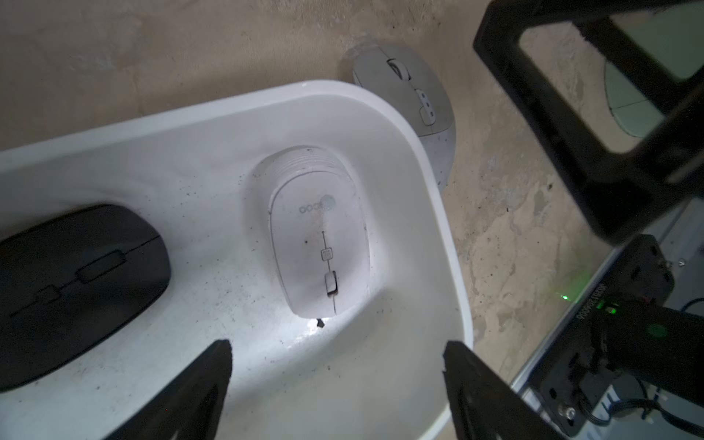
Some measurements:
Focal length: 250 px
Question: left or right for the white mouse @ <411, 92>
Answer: right

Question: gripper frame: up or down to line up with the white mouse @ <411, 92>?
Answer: up

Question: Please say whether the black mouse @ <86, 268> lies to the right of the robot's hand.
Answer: No

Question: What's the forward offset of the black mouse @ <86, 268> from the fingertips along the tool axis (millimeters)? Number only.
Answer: 24

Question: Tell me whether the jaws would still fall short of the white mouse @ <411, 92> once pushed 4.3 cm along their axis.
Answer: Yes

